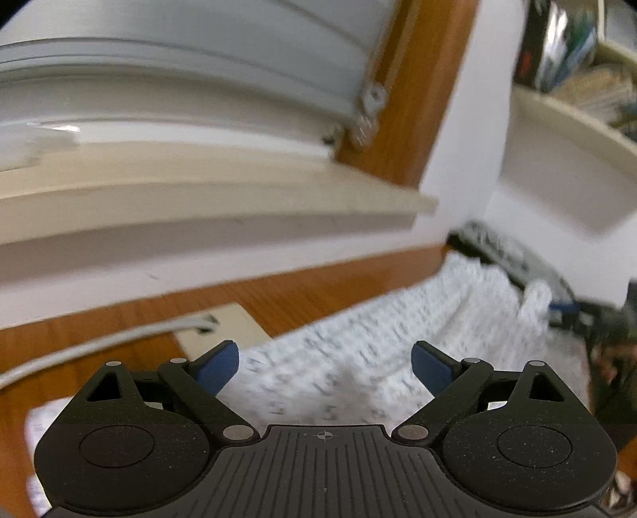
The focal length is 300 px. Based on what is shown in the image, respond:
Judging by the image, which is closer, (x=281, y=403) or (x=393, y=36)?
(x=281, y=403)

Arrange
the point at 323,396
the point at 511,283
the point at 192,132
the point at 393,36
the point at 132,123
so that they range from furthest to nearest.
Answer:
1. the point at 511,283
2. the point at 393,36
3. the point at 192,132
4. the point at 132,123
5. the point at 323,396

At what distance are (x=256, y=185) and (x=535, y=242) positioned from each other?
35.93 inches

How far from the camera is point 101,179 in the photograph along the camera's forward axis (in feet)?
0.416

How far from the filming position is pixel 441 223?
0.596m

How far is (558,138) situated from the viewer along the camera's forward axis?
63.8cm

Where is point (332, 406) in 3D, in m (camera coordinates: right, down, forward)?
(0.005, 0.087, 0.169)

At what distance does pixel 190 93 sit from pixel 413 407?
33.1cm

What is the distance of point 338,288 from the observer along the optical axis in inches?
13.04

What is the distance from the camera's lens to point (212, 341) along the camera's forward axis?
204 millimetres

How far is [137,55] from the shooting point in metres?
0.163

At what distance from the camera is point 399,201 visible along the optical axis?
0.351 metres

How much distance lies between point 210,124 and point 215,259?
14.7 cm

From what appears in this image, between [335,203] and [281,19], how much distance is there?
0.211 m

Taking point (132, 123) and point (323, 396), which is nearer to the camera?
point (323, 396)

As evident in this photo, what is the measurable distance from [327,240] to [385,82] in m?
0.231

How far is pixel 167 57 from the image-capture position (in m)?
0.183

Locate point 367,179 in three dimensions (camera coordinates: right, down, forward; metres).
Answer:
(0.051, -0.103, 0.343)

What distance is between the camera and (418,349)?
11.7cm

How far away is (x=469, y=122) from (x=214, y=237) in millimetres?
494

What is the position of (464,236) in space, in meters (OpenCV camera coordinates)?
(0.329, -0.071, 0.647)

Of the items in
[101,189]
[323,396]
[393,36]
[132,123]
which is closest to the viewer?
[101,189]

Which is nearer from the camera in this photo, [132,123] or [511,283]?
[132,123]
